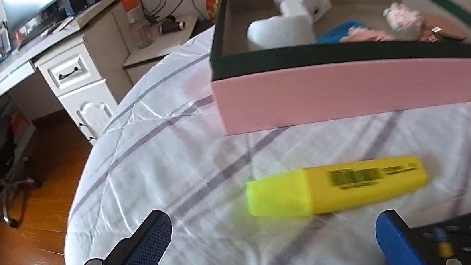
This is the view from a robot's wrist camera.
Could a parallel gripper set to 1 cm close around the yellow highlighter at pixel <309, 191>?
no
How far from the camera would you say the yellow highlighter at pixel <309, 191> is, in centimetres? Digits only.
11.8
